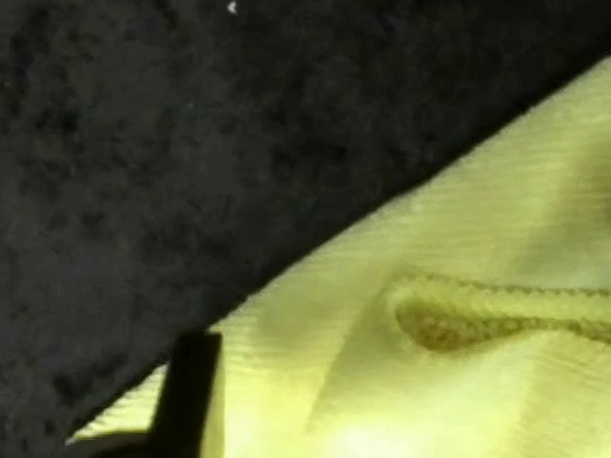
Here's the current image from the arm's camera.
Operator: Tell me if the surface at (115, 229) is beyond 30 cm from the camera.
Robot: No.
Operator: What's the z-distance of the surface at (219, 36) from the camera? A rough figure will do.
Robot: 19 cm.
Operator: What depth does the camera see the surface at (526, 200) at? A rough figure will do.
Robot: 17 cm.
Operator: Of the two, the surface at (42, 236) and the surface at (166, 396), which is closest to the camera?
Robot: The surface at (166, 396).
Operator: Tell me the distance between the camera and the surface at (243, 142). A rough figure will do.
Robot: 19 cm.
Operator: the depth at the surface at (46, 406)? A rough figure will do.
Robot: 22 cm.
Operator: Please give distance of the surface at (115, 229) from the surface at (166, 396). A rough figure will do.
Robot: 8 cm.
